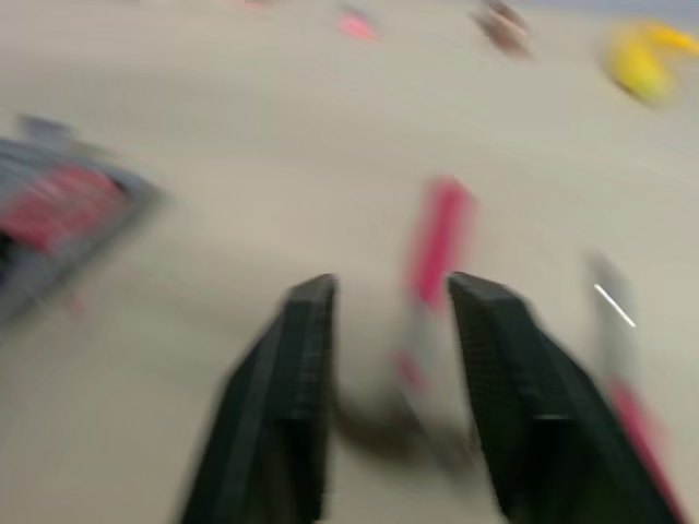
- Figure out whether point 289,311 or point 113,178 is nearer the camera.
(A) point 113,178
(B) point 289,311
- (B) point 289,311
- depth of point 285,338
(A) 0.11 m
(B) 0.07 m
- (B) 0.07 m
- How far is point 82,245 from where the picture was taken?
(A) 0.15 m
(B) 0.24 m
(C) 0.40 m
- (B) 0.24 m
